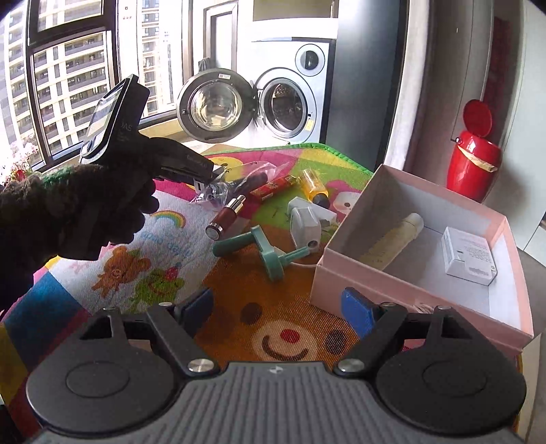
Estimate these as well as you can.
[request] Point to the cream tube.
[reply] (392,239)
[request] Give the pixel coordinates of a red bin.
[reply] (473,161)
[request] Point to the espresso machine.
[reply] I can't find the espresso machine in this picture.
